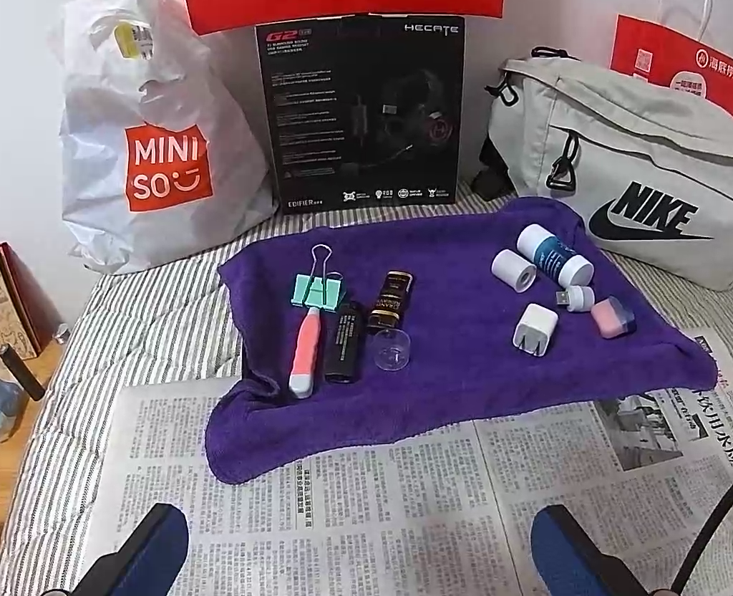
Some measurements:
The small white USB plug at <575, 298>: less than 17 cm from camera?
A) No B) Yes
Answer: A) No
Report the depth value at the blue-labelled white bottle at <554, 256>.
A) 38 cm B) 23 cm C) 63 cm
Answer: A) 38 cm
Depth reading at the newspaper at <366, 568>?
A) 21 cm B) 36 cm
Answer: A) 21 cm
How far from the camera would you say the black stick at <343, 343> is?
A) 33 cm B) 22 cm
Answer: A) 33 cm
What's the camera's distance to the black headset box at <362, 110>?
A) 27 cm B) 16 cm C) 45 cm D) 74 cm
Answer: C) 45 cm
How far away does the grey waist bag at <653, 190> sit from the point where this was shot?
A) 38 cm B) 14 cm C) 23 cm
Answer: A) 38 cm
